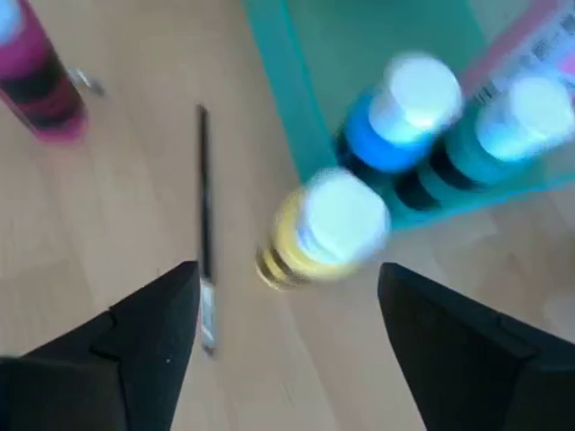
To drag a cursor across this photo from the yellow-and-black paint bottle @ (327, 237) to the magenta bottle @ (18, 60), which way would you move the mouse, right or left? Left
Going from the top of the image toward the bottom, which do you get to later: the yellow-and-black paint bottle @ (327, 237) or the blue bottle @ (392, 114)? The yellow-and-black paint bottle
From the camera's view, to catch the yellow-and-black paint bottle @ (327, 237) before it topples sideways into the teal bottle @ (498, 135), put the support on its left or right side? Right
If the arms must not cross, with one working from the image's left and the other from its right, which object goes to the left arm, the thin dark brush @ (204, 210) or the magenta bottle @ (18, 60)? The magenta bottle
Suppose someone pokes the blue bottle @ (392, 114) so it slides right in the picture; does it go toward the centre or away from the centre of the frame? Away from the centre
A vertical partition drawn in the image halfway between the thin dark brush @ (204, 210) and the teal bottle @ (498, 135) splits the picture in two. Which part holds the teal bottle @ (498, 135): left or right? Right
